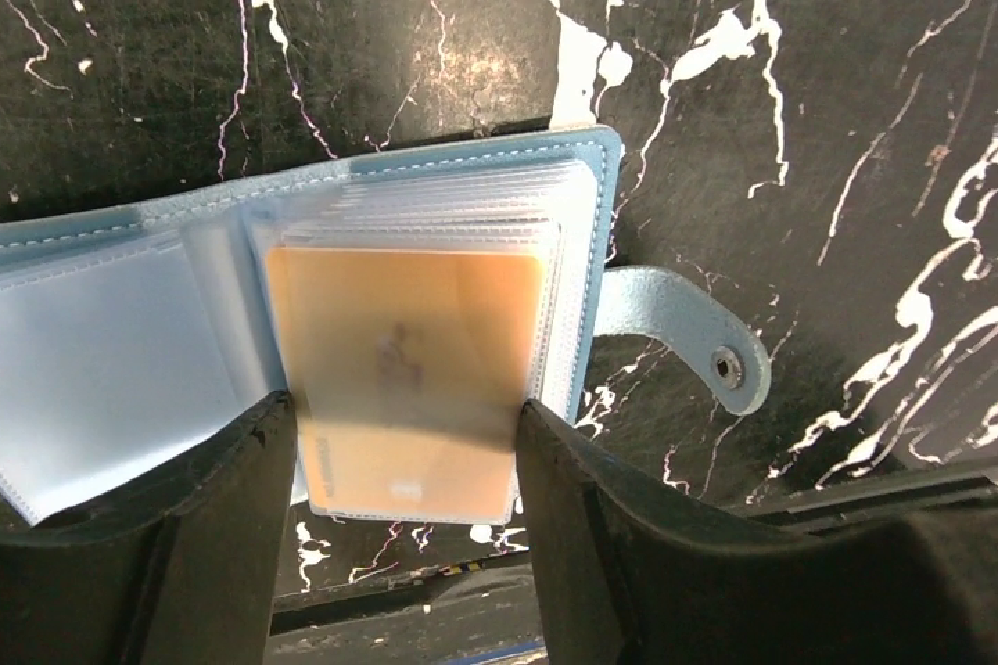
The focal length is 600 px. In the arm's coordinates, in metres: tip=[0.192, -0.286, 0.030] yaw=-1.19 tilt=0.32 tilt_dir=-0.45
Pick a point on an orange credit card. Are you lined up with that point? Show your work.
Orange credit card: at (402, 324)
Going straight down, the gripper lands at: (405, 409)
Error right in the picture: about -0.002 m
Error up in the picture: about 0.031 m
Picture right, in the arm's axes = (cos(yaw), sin(yaw)) = (cos(-1.19), sin(-1.19)) = (0.372, -0.928)
Picture up, in the arm's axes = (-sin(yaw), cos(yaw)) = (0.928, 0.372)
Move = error right * picture right + error up * picture up = -0.002 * (0.372, -0.928) + 0.031 * (0.928, 0.372) = (0.028, 0.013) m
Target = tip + move = (0.192, -0.286) + (0.028, 0.013) = (0.220, -0.273) m
Length of the move = sqrt(0.028^2 + 0.013^2) = 0.031 m
Lined up (within 0.02 m)? 0.031 >= 0.02, so no
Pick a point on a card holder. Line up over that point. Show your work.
Card holder: at (68, 331)
Going straight down, the gripper lands at: (405, 409)
Error right in the picture: about -0.070 m
Error up in the picture: about 0.029 m
Picture right, in the arm's axes = (cos(yaw), sin(yaw)) = (cos(-1.19), sin(-1.19)) = (0.372, -0.928)
Picture up, in the arm's axes = (-sin(yaw), cos(yaw)) = (0.928, 0.372)
Move = error right * picture right + error up * picture up = -0.070 * (0.372, -0.928) + 0.029 * (0.928, 0.372) = (0.001, 0.076) m
Target = tip + move = (0.192, -0.286) + (0.001, 0.076) = (0.193, -0.210) m
Length of the move = sqrt(0.001^2 + 0.076^2) = 0.076 m
Lined up before the move (within 0.02 m)? 0.076 >= 0.02, so no
